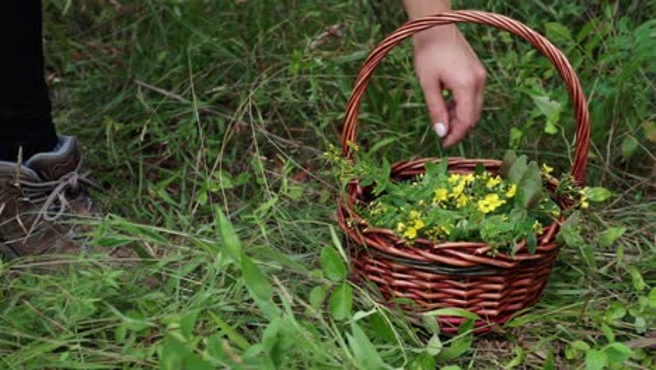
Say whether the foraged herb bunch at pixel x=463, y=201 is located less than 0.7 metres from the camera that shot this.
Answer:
No
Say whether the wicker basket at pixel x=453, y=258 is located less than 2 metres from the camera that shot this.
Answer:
Yes
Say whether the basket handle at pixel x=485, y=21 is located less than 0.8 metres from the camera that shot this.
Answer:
No
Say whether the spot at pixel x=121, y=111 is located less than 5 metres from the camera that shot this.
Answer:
Yes
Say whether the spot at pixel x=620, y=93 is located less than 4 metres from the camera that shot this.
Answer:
Yes
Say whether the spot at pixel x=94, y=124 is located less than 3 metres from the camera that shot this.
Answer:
Yes
